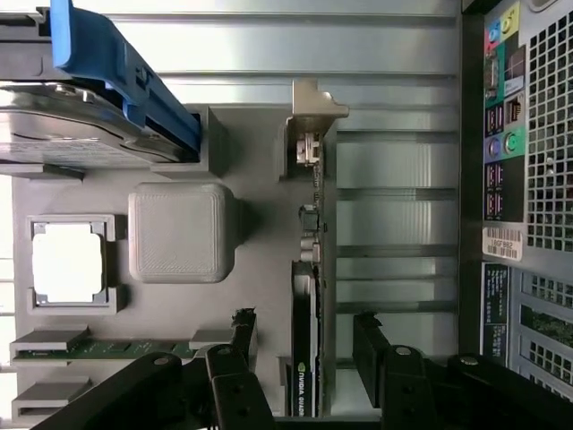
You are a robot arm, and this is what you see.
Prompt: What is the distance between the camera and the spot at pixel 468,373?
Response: 9.4 centimetres

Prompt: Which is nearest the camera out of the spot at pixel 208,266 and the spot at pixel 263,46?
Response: the spot at pixel 208,266

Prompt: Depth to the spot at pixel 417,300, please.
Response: 24.7 centimetres

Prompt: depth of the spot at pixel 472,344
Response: 23.3 centimetres

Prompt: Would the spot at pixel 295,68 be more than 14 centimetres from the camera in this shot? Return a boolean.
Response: true

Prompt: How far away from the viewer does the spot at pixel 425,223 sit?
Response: 24.5 centimetres

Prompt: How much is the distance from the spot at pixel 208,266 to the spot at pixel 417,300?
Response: 19.2 centimetres

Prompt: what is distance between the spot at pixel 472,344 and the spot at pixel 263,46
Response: 24.6 centimetres

